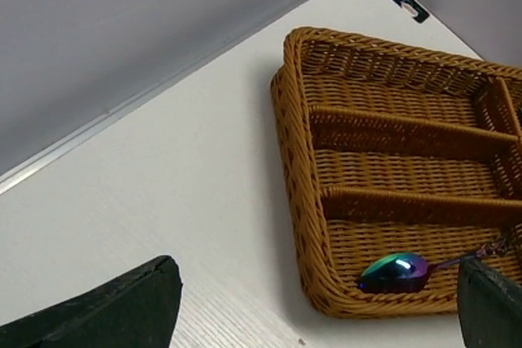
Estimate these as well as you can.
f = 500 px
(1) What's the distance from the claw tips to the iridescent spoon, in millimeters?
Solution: 310 mm
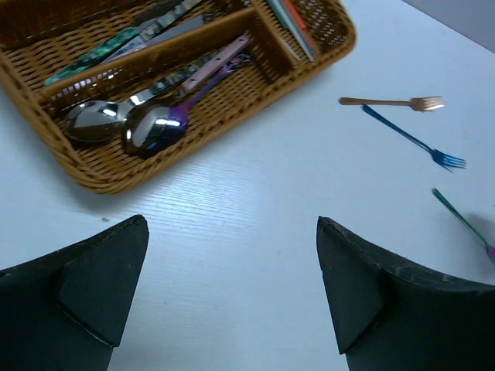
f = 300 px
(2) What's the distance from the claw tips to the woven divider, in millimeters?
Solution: 303 mm
